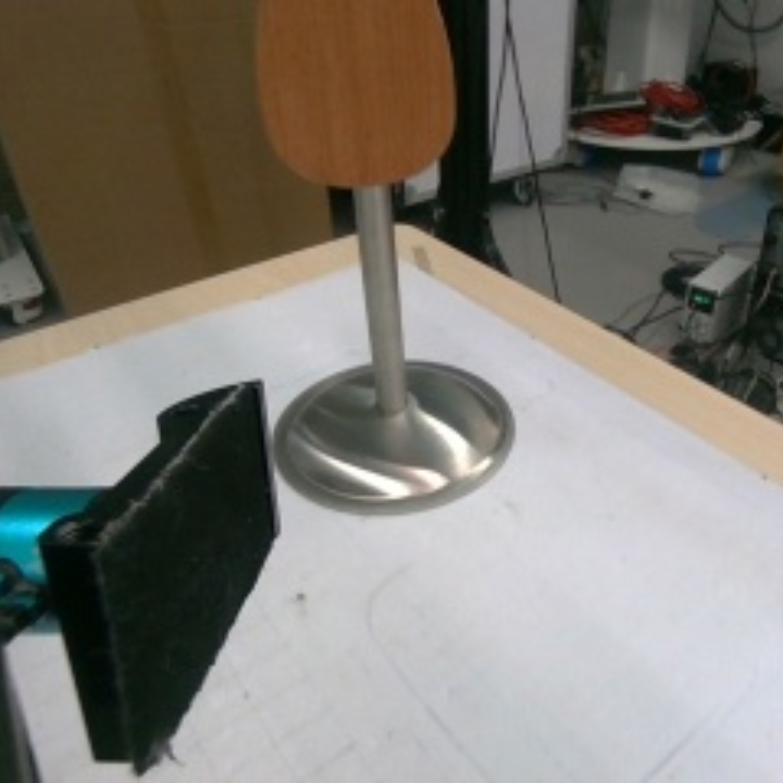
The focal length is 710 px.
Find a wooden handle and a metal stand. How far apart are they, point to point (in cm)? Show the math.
Wooden handle: pixel (353, 70), depth ≈ 26.7 cm
Metal stand: pixel (393, 432), depth ≈ 42.6 cm
Difference in the image plane ≈ 14.6 cm
Depth difference = 42.6 − 26.7 = 15.9 cm
Total distance = √(difference in the image plane² + depth difference²) = √(14.6² + 15.9²) = 21.6 cm
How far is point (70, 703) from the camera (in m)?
0.296
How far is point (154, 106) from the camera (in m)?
1.667
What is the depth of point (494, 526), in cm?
37.6
